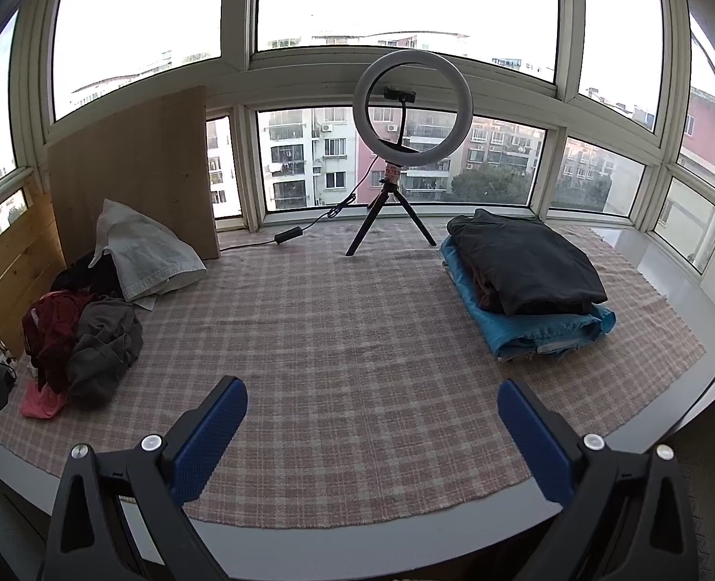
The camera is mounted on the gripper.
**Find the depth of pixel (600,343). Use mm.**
approx. 422 millimeters

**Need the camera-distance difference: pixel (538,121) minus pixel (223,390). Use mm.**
approx. 516 millimeters

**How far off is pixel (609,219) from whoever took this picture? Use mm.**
approx. 854 millimeters

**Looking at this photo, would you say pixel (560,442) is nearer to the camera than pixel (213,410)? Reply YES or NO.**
YES

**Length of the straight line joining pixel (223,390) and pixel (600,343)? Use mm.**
approx. 600 millimeters

